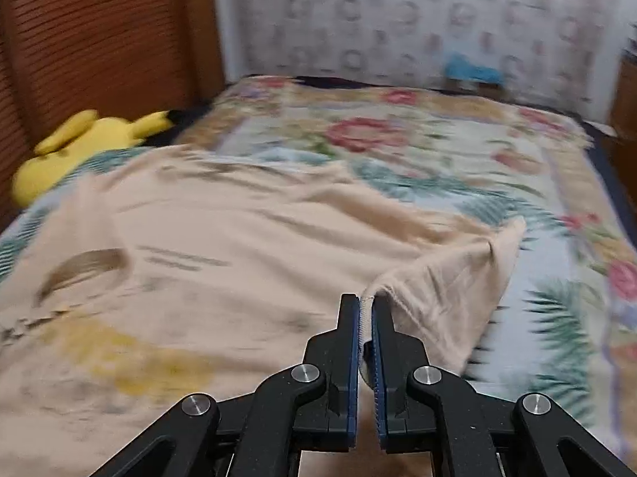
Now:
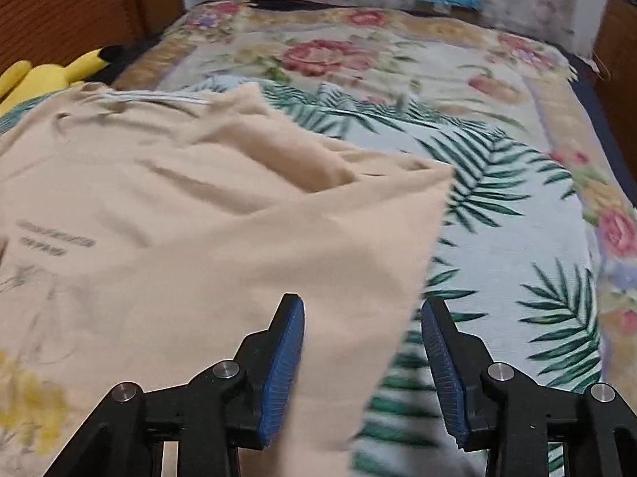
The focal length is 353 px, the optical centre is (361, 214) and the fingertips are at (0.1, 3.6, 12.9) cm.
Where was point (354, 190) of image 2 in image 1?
[427, 238]
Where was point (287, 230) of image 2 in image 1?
[381, 262]
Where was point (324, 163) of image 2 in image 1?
[404, 219]
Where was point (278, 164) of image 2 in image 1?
[369, 218]
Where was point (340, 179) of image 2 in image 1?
[416, 230]
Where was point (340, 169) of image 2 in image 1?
[416, 223]
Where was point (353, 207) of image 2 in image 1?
[428, 249]
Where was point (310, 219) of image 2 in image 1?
[397, 256]
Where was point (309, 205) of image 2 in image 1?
[395, 246]
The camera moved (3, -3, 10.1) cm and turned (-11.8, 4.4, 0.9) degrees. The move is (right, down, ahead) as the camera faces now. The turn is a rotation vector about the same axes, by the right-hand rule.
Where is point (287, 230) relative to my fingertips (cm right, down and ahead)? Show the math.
Same point in image 1: (381, 262)
Lens distortion: small
Corrected for the turn = (381, 262) rotated by (11.8, -4.4, -0.9) degrees = (354, 189)
Shift in x = 354 − 287 = 67 px
Pixels from centre = 354 − 361 = -7 px
Depth = (focal length × move right − pixels from centre × move ahead) / shift = (353 × 3 − (-7) × 10.1) / 67 = (1059 − (-70.7)) / 67 = 1129.7 / 67 = 16.9 cm
Right of the camera = (x − centre x) × depth / focal length = (287 − 361) × 16.9 / 353 = -3.5 cm
Down from the camera = (y − centre y) × depth / focal length = (230 − 214) × 16.9 / 353 = 0.8 cm
From the fingertips = (right, down, depth) − fingertips = (-3.5, 0.8, 16.9) − (0.1, 3.6, 12.9) = (-3.6, -2.8, 4.0) cm
Between the fingers? no
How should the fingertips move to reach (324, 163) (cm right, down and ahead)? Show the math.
Same point in image 1: (404, 219)
Lens distortion: small
Corrected for the turn = (404, 219) rotated by (11.8, -4.4, -0.9) degrees = (377, 145)
Shift in x = 377 − 324 = 53 px
Pixels from centre = 377 − 361 = 16 px
Depth = (focal length × move right − pixels from centre × move ahead) / shift = (353 × 3 − 16 × 10.1) / 53 = (1059 − 161.6) / 53 = 897.4 / 53 = 16.9 cm
Right of the camera = (x − centre x) × depth / focal length = (324 − 361) × 16.9 / 353 = -1.8 cm
Down from the camera = (y − centre y) × depth / focal length = (163 − 214) × 16.9 / 353 = -2.4 cm
From the fingertips = (right, down, depth) − fingertips = (-1.8, -2.4, 16.9) − (0.1, 3.6, 12.9) = (-1.9, -6.0, 4.0) cm
Between the fingers? no
